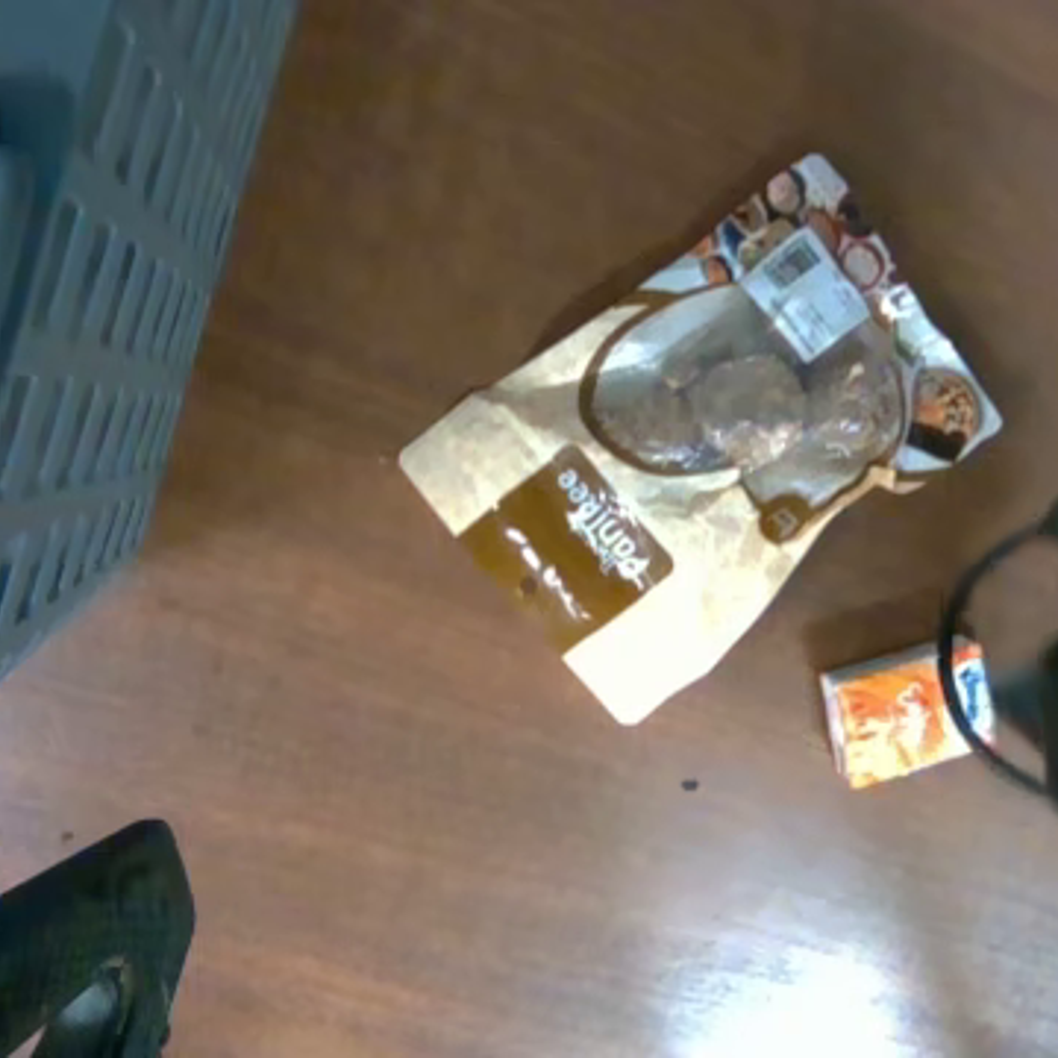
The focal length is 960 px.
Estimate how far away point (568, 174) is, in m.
0.418
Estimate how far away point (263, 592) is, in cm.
40.7
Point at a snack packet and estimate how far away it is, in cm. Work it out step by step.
Location: (639, 480)
Edge pixels: (509, 592), (913, 294)
Size in the image = √((913 − 509)² + (592 − 294)²) = 502 px
True size ≈ 22.5 cm
Distance = focal length × true size ÷ size in the image = 960 × 22.5 ÷ 502 = 43.0 cm
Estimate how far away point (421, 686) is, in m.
0.424
